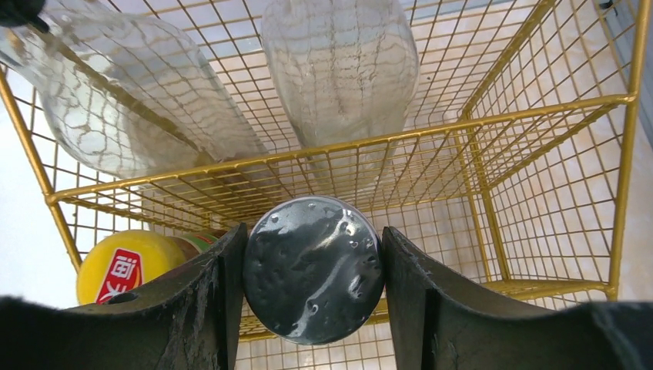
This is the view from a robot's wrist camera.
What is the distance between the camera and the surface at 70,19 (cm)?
8.9 cm
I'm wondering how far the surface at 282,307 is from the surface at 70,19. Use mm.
111 mm
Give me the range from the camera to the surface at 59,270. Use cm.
34.6 cm
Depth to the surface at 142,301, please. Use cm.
7.0 cm
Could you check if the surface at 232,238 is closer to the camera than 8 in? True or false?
true
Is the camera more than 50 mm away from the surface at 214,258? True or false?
true
